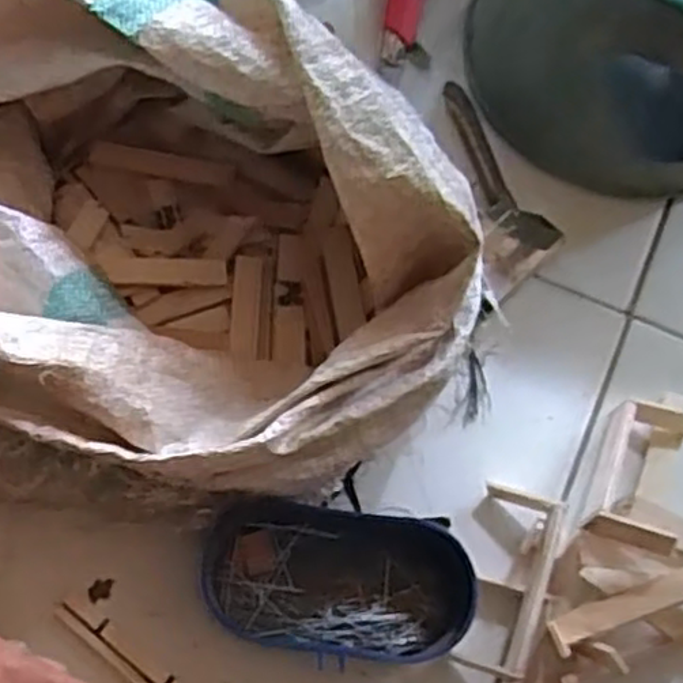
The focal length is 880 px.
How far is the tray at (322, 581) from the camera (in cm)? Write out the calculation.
Edges: (200, 564), (476, 603)
Physical size ≈ 16.9 cm
Size in pixels = √((476 − 200)² + (603 − 564)²) = 279 px
Depth = focal length × physical size / size in pixels = 880 × 16.9 / 279 = 53.3 cm
